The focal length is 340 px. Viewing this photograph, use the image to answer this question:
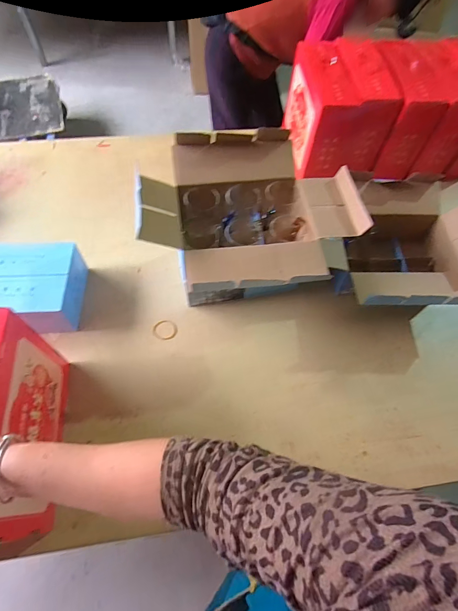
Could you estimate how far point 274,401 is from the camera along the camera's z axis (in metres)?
0.763

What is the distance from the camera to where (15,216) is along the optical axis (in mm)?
1024

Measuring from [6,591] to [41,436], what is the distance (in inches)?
36.89

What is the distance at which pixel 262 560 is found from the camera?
0.238 m

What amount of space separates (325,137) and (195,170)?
0.427m

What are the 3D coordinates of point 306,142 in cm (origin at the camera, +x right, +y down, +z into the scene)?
(23.4, -49.0, 100.6)

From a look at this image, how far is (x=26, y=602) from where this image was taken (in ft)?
3.587

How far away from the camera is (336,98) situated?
3.014 feet

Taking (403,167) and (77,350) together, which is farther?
(403,167)

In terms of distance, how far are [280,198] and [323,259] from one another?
0.227 m

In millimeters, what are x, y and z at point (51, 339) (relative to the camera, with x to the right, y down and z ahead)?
(-438, 83, 826)

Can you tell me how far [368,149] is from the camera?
103.3 cm

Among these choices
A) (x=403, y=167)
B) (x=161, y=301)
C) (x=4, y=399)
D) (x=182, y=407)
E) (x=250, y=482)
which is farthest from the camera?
(x=403, y=167)

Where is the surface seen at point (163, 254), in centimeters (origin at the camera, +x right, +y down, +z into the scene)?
(-18.0, -14.1, 92.7)

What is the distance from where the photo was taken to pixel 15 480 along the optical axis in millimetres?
340

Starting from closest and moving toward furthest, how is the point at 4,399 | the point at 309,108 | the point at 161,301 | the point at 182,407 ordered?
the point at 4,399 → the point at 182,407 → the point at 161,301 → the point at 309,108

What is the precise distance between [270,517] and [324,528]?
0.046 m

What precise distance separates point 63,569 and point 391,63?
1943 mm

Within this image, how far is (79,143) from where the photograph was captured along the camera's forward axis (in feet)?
3.845

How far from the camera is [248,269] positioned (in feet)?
2.218

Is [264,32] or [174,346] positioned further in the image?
[264,32]

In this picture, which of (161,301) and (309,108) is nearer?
(161,301)

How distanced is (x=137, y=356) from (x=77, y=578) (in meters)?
0.921
